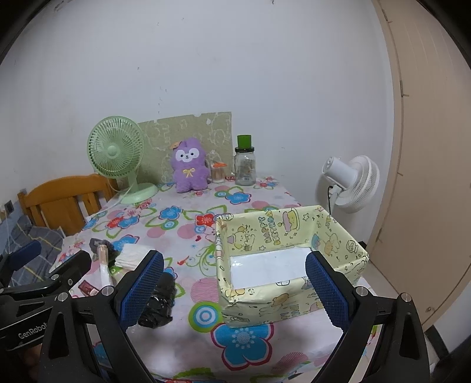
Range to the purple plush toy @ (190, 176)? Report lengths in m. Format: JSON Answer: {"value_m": 0.639}
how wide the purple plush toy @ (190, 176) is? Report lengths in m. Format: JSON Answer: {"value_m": 0.122}
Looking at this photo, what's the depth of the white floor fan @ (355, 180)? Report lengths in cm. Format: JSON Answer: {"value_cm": 67.0}
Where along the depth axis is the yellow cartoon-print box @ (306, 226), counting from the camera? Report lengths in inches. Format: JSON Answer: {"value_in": 12.6}
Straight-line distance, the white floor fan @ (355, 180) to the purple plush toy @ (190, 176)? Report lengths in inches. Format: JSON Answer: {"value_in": 27.4}
